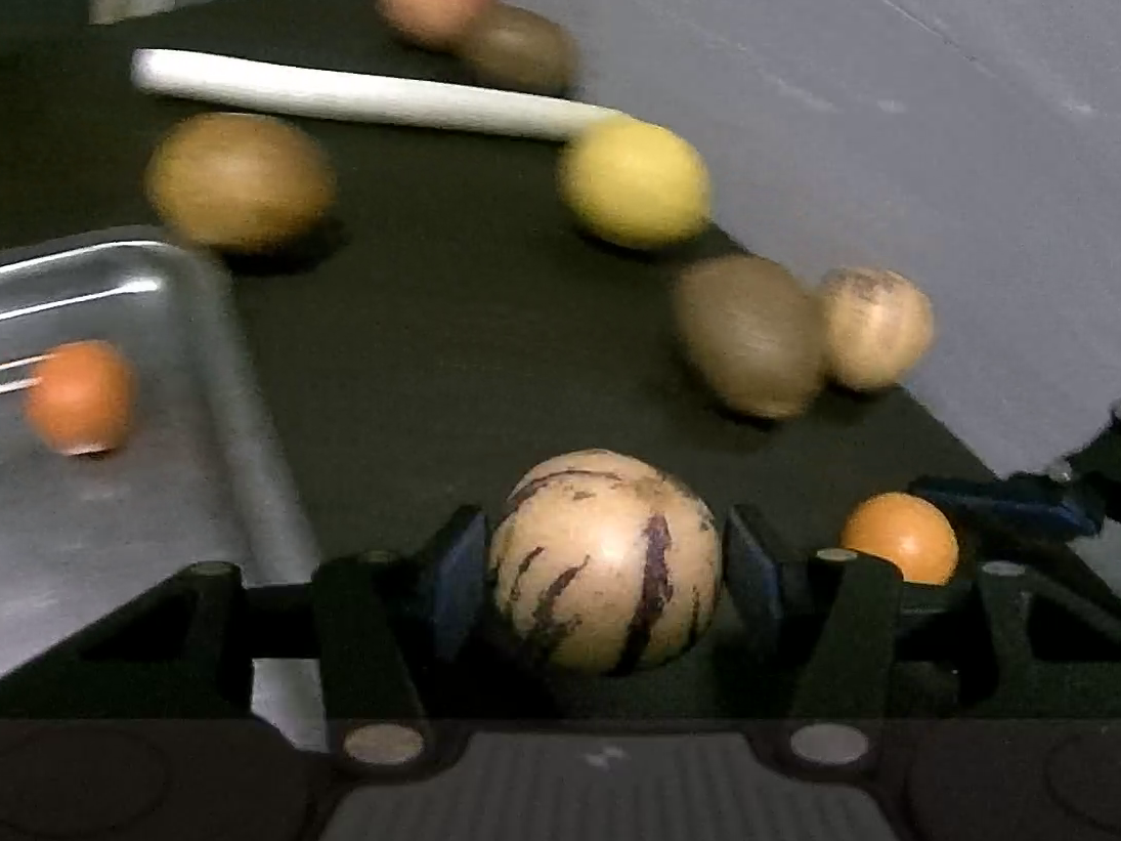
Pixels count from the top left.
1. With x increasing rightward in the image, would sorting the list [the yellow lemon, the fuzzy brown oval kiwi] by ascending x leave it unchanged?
no
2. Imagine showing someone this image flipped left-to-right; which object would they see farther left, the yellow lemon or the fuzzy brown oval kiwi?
the yellow lemon
